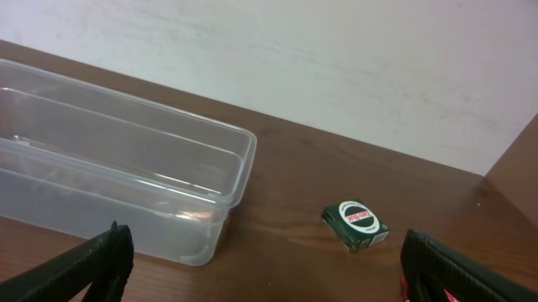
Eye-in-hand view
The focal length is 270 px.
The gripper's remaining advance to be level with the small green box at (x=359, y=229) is 19 cm.
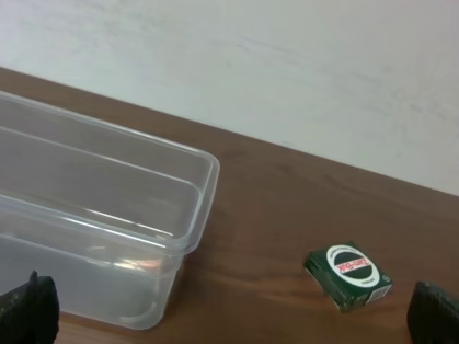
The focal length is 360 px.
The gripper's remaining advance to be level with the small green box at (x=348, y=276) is 20 cm.
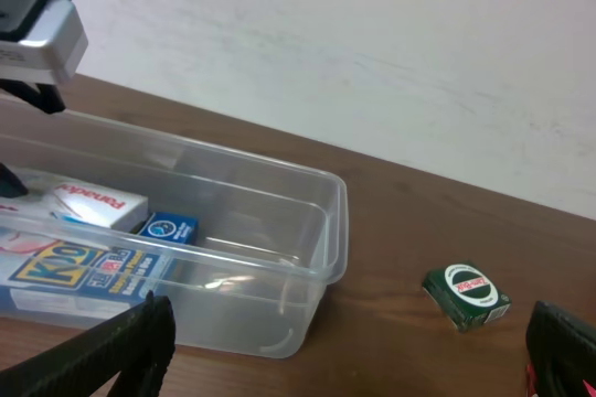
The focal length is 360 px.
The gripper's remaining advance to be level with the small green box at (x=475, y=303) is 19 cm.
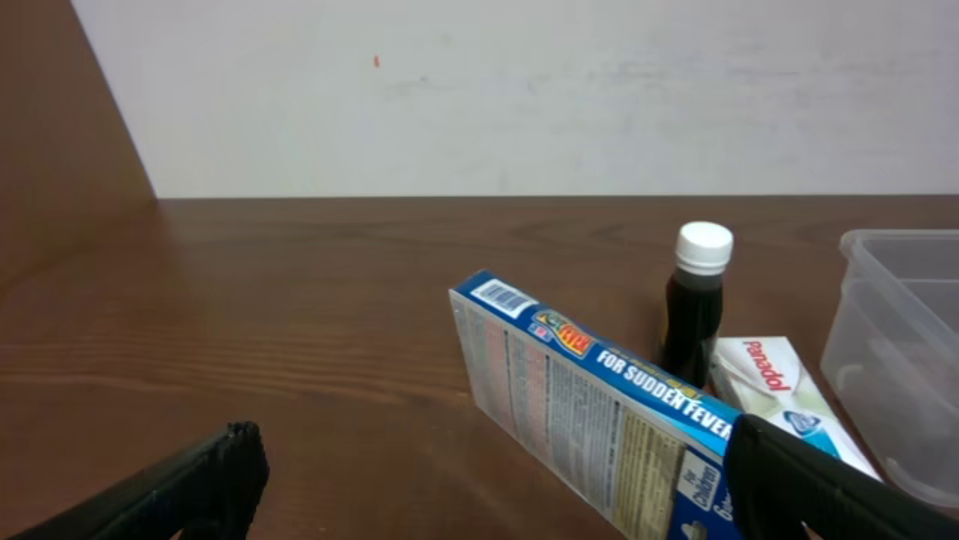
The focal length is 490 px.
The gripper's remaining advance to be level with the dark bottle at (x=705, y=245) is 18 cm.
